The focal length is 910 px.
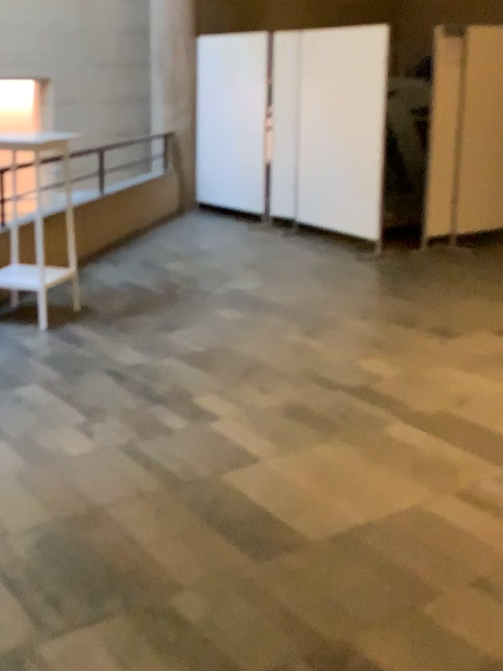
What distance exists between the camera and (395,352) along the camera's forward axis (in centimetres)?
508

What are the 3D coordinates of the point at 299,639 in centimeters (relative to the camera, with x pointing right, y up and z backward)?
(13, -86, -270)

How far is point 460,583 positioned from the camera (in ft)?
9.84

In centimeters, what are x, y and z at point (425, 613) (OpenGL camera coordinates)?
(51, -82, -284)

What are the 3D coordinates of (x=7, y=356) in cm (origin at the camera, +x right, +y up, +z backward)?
(-132, -12, -490)

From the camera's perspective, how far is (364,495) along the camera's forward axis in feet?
11.6

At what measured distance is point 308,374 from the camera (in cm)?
475

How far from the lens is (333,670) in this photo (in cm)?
258

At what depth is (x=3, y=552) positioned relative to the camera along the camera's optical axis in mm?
3055

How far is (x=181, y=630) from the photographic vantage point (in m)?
2.71

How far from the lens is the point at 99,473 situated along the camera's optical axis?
363 centimetres

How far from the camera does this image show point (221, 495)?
3.49 meters
